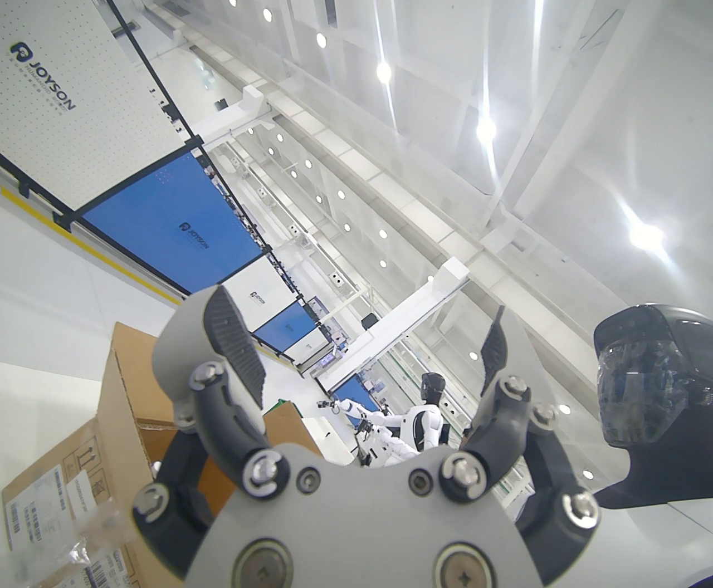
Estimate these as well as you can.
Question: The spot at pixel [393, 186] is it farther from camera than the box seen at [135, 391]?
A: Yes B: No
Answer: A: Yes

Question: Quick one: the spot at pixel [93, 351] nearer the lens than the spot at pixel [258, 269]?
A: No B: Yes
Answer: B: Yes

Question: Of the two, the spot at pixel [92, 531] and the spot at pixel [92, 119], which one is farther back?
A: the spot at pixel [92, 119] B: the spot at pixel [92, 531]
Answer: A: the spot at pixel [92, 119]

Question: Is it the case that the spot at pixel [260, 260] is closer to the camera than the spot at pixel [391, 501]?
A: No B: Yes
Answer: A: No

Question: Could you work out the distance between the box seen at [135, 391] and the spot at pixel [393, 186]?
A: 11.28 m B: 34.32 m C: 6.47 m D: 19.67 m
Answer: C: 6.47 m

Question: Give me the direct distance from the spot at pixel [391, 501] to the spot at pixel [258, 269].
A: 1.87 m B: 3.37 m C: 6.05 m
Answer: B: 3.37 m

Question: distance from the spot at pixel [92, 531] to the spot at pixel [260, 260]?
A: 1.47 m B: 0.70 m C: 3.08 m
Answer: C: 3.08 m

